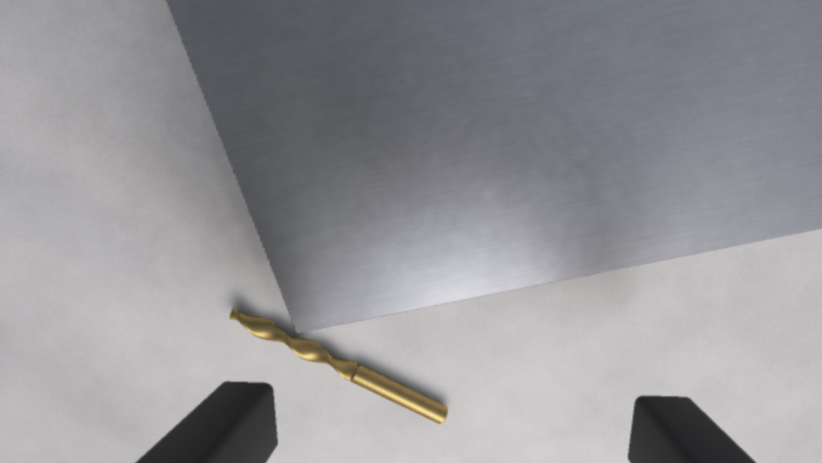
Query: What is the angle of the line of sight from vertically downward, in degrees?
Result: 17
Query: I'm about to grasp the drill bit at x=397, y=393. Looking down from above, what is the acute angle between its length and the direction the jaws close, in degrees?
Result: 30
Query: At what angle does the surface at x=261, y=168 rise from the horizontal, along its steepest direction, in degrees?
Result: 0
